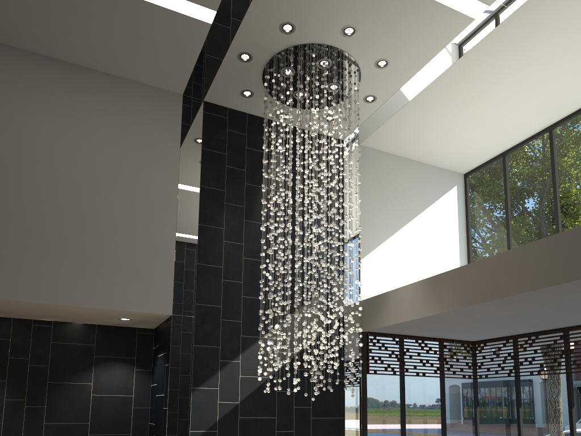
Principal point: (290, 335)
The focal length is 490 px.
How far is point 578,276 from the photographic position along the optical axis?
176 inches

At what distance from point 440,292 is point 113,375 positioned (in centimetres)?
475

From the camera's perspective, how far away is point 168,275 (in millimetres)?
6435

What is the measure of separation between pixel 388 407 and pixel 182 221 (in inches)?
163

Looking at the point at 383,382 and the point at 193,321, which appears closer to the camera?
the point at 193,321

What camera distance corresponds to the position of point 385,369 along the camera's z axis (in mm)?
7648

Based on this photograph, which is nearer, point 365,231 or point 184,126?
point 184,126

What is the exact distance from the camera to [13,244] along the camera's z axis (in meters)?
5.69

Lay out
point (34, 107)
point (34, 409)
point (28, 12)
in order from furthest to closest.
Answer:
point (34, 409), point (34, 107), point (28, 12)

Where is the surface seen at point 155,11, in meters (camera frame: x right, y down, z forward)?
(-1.49, -3.58, 5.42)

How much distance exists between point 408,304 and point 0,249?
507 centimetres

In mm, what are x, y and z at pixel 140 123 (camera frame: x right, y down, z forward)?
(-2004, -2832, 6534)

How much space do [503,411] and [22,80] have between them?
8.22m

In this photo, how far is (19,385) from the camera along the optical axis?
21.9 ft

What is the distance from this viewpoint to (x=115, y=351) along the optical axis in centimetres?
726

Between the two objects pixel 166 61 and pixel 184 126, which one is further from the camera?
pixel 184 126

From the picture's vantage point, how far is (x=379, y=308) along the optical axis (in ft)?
23.7

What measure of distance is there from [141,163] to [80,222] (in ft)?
3.77

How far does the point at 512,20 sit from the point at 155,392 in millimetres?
6387

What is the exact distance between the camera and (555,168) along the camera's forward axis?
24.2ft

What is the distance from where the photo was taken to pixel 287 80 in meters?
6.52

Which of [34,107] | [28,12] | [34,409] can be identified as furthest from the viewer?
[34,409]

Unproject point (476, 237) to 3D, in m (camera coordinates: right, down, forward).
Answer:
(3.31, -1.75, 8.70)
